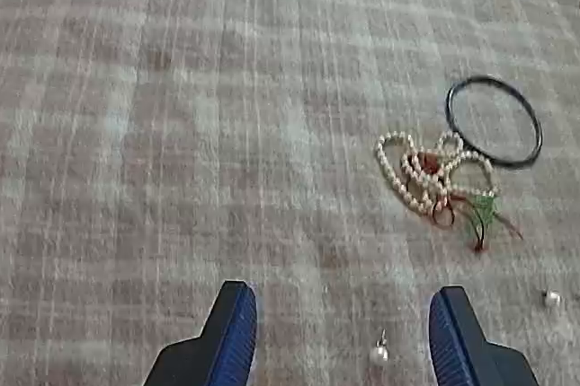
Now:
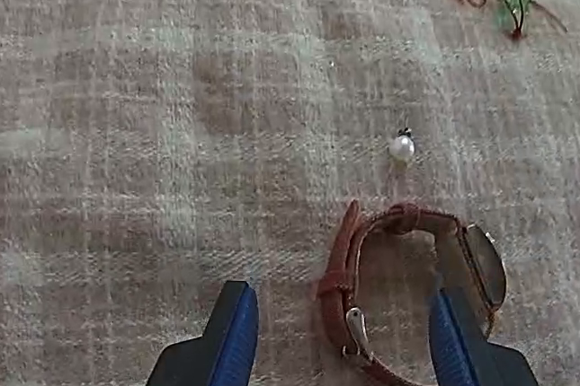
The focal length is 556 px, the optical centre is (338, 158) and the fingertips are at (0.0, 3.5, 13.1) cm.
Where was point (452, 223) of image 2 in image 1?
out of view
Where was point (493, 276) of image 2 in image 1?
out of view
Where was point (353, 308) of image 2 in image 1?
out of view
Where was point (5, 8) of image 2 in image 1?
[68, 237]
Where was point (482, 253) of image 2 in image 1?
out of view
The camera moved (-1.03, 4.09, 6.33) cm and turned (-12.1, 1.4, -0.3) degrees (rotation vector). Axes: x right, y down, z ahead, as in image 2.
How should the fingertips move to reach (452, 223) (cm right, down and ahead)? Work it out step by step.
In image 1: out of view, so can't triangulate
Depth by eye: about 17.9 cm
Right of the camera = (x - centre x) * depth / focal length = (452 - 338) * 17.9 / 556 = 3.7 cm
Down from the camera = (y - centre y) * depth / focal length = (223 - 158) * 17.9 / 556 = 2.1 cm
From the fingertips = (right, down, depth) - fingertips = (3.7, 2.1, 17.9) - (0.0, 3.5, 13.1) = (3.7, -1.4, 4.8) cm
Would the fingertips close on that exact spot? no
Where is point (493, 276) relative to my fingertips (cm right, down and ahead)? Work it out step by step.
In image 1: out of view, so can't triangulate
Depth by eye: about 17.3 cm
Right of the camera: about 5.0 cm
Down from the camera: about 3.9 cm
From the fingertips = (right, down, depth) - fingertips = (5.0, 3.9, 17.3) - (0.0, 3.5, 13.1) = (5.0, 0.4, 4.2) cm
Would the fingertips close on that exact spot? no
